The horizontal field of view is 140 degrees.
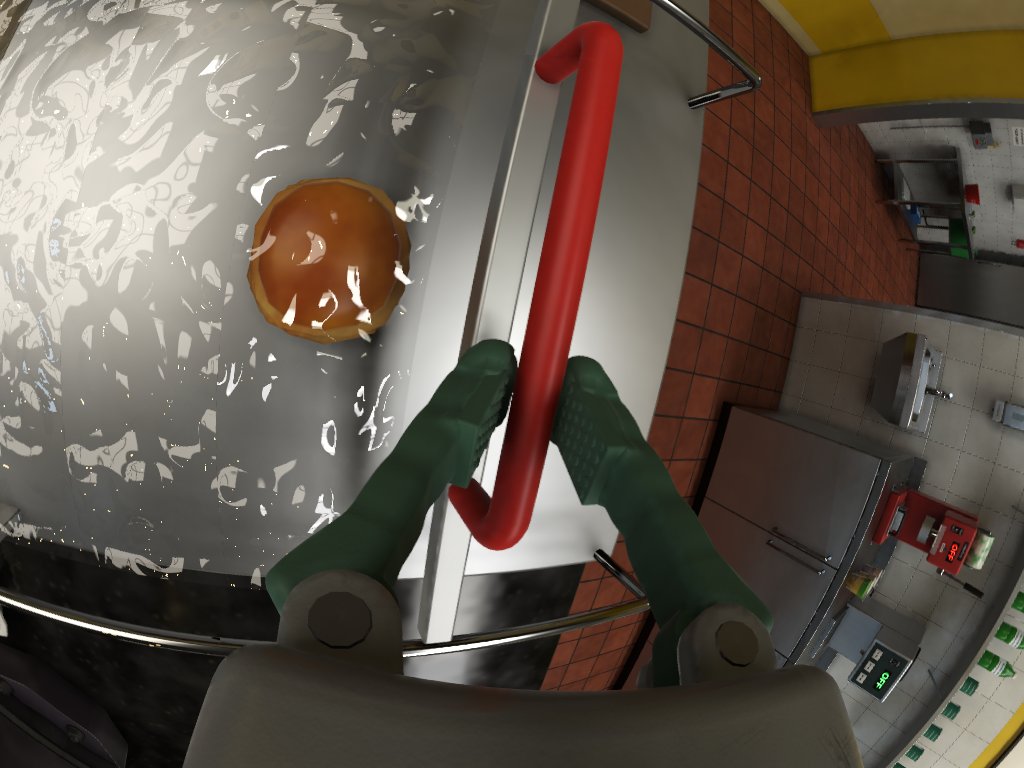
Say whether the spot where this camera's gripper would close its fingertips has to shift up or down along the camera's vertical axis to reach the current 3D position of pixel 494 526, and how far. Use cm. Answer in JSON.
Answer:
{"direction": "down", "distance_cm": 4.3}

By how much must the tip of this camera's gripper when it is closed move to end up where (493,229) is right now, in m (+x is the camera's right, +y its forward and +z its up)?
(-0.013, 0.014, 0.059)

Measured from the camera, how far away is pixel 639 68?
239 millimetres

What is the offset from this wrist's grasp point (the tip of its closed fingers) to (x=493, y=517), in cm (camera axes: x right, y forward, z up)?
(-1.2, -1.0, -4.0)

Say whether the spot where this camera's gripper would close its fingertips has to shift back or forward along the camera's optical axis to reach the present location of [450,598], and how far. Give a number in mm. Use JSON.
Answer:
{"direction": "forward", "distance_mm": 41}

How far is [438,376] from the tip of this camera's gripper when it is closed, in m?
0.11

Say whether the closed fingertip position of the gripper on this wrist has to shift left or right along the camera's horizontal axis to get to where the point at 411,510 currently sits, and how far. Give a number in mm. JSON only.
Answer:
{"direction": "left", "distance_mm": 25}

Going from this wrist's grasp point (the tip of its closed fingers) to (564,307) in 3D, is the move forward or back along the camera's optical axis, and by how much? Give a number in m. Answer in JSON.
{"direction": "back", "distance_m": 0.022}

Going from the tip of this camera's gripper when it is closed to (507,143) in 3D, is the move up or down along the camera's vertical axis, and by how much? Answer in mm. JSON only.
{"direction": "up", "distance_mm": 96}

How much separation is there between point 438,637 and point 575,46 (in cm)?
26.1

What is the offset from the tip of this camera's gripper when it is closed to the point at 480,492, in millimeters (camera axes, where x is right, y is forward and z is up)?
(-18, 18, -40)

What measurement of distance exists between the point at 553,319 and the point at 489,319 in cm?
4.6

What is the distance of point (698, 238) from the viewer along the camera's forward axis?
1559mm

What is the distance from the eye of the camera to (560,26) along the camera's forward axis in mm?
136

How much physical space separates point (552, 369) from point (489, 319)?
48mm

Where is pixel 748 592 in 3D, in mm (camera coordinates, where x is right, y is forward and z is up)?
(47, 67, -42)

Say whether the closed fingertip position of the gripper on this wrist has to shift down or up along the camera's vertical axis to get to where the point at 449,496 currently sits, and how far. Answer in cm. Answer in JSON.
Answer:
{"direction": "down", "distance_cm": 4.4}

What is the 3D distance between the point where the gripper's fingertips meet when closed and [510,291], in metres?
0.04

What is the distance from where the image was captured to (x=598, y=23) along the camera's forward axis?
4.00 inches

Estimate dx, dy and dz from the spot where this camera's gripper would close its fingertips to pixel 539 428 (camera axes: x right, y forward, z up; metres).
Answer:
(0.002, -0.017, -0.012)
